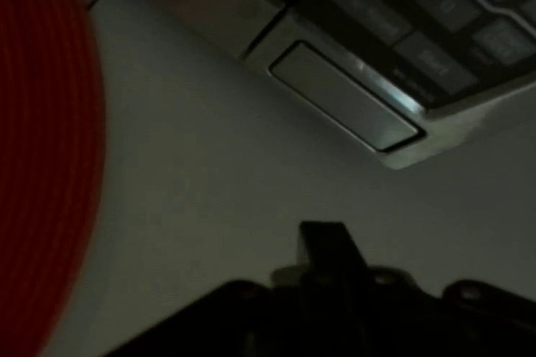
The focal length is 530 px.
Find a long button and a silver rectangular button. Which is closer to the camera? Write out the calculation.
Long button: at (417, 47), depth ≈ 17.7 cm
Silver rectangular button: at (312, 76), depth ≈ 21.2 cm
Depths: 17.7 < 21.2
Answer: long button
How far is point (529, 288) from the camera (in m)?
0.29
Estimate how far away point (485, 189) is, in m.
0.30
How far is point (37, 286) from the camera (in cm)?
19.2
